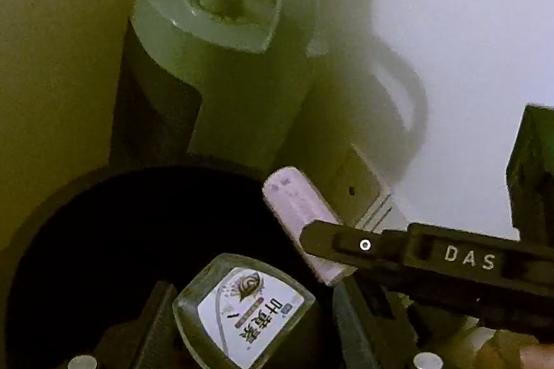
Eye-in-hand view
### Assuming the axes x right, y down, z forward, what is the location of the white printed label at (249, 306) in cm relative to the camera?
(-0.2, 3.3, 11.2)

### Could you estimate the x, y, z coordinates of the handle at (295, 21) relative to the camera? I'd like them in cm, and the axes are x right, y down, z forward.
(3.0, -13.2, 28.2)

